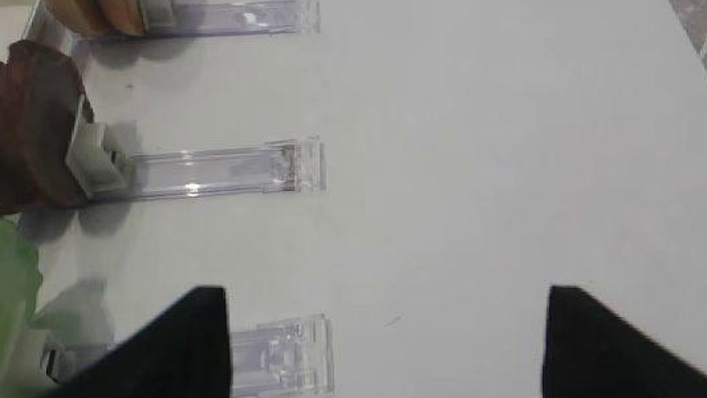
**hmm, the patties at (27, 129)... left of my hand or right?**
Left

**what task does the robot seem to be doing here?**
picking toy burger ingredients from dispensers

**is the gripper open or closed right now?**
The gripper is open, with its two fingers spread apart.

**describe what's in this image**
A white tabletop with three clear plastic tracks on the left holding brown, tan and green pieces that look like toy burger ingredients, with two dark gripper fingers at the bottom.

